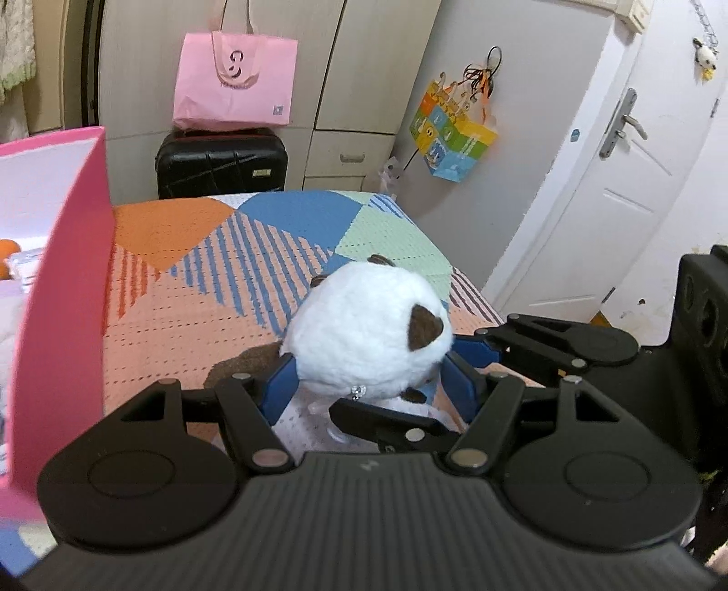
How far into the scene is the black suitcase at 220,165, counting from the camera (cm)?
75.9
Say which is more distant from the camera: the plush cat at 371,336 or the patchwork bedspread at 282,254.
patchwork bedspread
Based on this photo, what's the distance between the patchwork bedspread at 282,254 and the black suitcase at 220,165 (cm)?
59.0
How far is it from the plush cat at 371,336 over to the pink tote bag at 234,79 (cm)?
84.8
